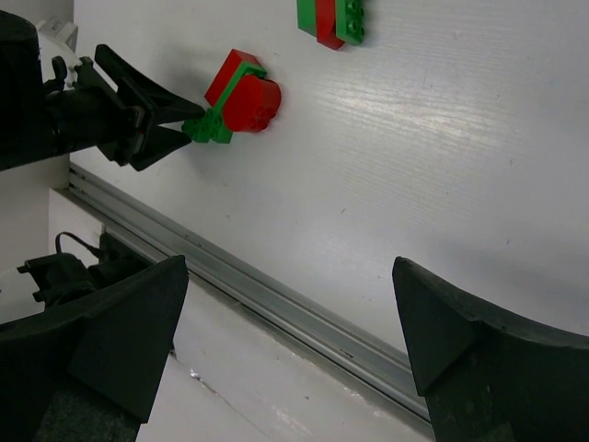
If a robot asked for the leftmost of the red lego at (x=252, y=105) and the green brick at (x=348, y=16) picked the red lego at (x=252, y=105), did it make a mistake? -> no
If a crop box centered on the red lego at (x=252, y=105) were slid until it was centered on the green brick at (x=348, y=16), would it slide right or left? -> right
